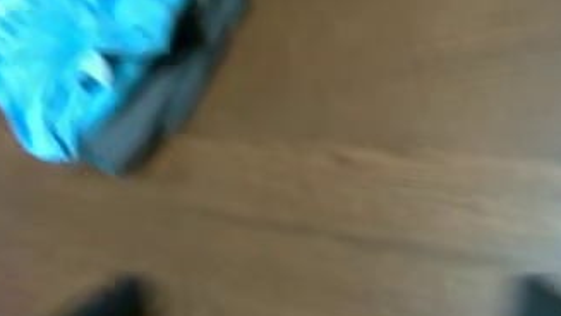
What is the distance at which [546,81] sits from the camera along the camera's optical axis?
408 mm

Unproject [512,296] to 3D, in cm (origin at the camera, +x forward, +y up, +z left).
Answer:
(38.9, -9.7, -16.3)

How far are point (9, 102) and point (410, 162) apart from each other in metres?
0.437

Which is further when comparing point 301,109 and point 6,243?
point 6,243

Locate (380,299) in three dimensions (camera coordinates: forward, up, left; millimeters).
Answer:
(448, -111, -80)

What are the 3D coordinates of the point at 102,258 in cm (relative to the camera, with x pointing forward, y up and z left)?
(65.8, -11.0, 19.7)

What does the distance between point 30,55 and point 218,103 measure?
0.206m

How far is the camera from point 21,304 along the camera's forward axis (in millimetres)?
725

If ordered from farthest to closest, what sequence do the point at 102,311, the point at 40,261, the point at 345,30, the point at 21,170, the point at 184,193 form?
1. the point at 21,170
2. the point at 40,261
3. the point at 184,193
4. the point at 345,30
5. the point at 102,311

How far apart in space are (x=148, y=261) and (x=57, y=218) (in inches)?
7.20

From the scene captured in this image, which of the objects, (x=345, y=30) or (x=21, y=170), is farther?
(x=21, y=170)

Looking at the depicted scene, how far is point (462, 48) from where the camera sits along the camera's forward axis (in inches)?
18.00

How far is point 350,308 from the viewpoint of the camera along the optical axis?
1.516 ft

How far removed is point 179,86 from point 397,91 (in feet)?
0.812

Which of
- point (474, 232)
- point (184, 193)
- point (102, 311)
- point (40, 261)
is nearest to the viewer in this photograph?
point (102, 311)

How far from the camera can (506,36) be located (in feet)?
1.428

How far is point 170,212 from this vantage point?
61.3cm

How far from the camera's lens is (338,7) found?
1.797 feet

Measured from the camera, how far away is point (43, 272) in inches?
28.15

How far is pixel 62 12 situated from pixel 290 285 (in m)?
0.368

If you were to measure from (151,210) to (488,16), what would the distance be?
1.324 ft

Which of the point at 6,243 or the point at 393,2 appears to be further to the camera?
the point at 6,243

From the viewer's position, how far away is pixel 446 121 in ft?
1.479
